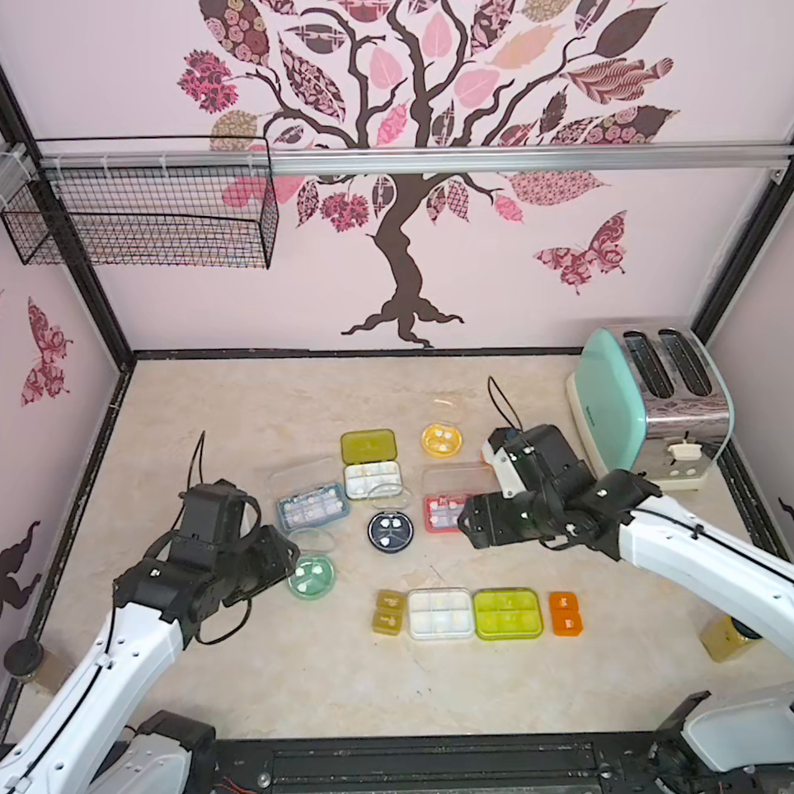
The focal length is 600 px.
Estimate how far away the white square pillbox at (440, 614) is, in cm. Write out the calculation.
Actual span ≈ 9.9 cm
Endpoints: (406, 614), (473, 614)
Span in pixels = 473 - 406 = 67 px
Distance from the camera = focal length * actual span / span in pixels = 600 * 9.9 / 67 = 88.7 cm
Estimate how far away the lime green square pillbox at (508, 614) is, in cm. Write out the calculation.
Actual span ≈ 10.0 cm
Endpoints: (474, 614), (541, 614)
Span in pixels = 541 - 474 = 67 px
Distance from the camera = focal length * actual span / span in pixels = 600 * 10.0 / 67 = 89.6 cm
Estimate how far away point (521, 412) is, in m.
1.140
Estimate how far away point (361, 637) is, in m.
0.873
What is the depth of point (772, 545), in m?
1.014
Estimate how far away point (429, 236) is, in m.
1.091
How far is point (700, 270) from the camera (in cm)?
117.3
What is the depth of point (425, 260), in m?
1.127
